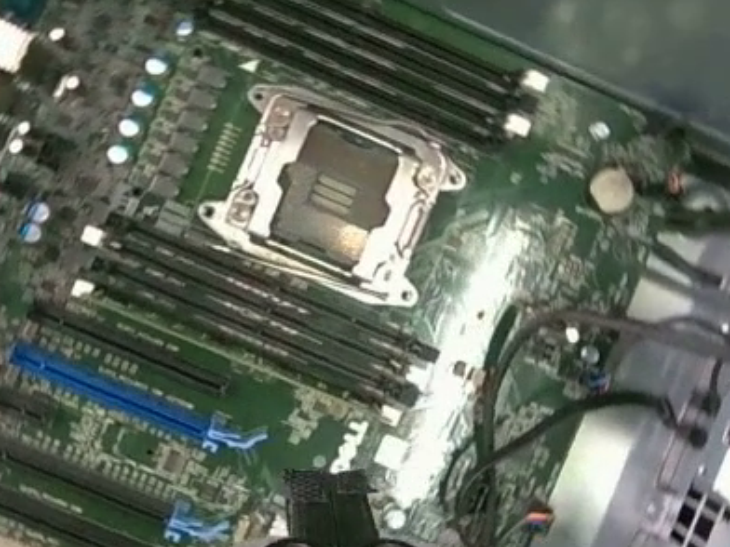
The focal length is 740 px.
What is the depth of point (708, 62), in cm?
26.6
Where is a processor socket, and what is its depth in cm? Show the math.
Position in the image: (336, 188)
Opposite edges: (247, 156), (422, 229)
Span in pixels = √((422 − 247)² + (229 − 156)²) = 190 px
Real span ≈ 8.4 cm
Depth = focal length × real span / span in pixels = 740 × 8.4 / 190 = 32.7 cm
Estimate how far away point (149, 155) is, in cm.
32.3
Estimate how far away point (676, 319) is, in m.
0.346
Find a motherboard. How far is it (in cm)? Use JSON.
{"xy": [252, 216], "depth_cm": 31.8}
